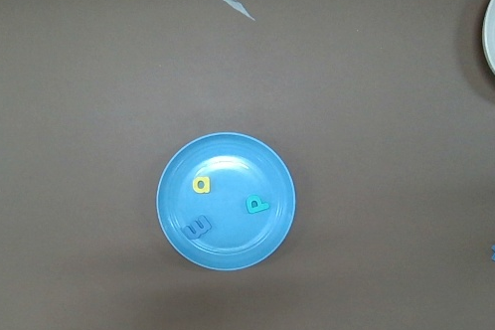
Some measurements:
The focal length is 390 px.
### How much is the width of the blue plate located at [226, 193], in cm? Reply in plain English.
Close to 19.7 cm.

